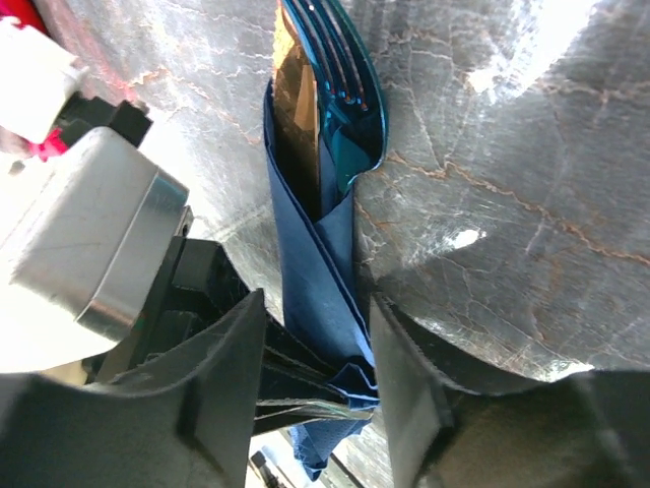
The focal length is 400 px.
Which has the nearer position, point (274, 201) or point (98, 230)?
point (98, 230)

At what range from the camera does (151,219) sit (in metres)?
0.08

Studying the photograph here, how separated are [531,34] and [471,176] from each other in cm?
3.1

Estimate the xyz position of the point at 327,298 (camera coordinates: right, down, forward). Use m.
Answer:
(0.002, 0.021, 0.156)

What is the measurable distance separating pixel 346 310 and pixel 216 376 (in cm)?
7.8

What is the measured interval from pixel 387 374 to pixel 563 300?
0.05 meters

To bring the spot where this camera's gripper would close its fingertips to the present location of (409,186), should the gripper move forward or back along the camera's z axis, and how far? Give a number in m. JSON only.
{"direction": "back", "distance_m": 0.042}

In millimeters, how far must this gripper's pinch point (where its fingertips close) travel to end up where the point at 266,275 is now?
84

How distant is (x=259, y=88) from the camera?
0.441ft

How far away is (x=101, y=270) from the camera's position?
0.07m

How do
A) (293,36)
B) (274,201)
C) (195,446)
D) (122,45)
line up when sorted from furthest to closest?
(122,45) > (274,201) > (293,36) > (195,446)

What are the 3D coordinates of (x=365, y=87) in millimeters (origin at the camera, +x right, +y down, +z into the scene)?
(10, -37, 94)

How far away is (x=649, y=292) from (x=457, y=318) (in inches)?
2.08

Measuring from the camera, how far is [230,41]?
13.2 cm

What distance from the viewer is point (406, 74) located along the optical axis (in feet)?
0.29

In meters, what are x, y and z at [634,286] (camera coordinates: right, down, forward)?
(0.060, 0.008, 0.076)

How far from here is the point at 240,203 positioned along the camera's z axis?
0.20 meters

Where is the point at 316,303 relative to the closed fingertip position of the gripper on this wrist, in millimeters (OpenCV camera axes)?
(-1, 3, 13)

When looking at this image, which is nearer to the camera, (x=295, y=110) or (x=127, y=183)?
(x=127, y=183)

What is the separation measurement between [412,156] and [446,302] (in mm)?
48

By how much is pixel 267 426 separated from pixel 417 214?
13.6cm

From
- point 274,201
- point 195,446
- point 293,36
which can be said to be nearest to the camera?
point 195,446

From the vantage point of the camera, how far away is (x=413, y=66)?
3.39 inches

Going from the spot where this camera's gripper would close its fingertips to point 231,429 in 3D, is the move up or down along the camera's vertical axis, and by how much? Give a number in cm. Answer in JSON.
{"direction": "down", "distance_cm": 2.3}

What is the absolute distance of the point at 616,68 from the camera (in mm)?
61

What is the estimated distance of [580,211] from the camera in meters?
0.08

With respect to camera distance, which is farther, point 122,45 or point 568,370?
point 122,45
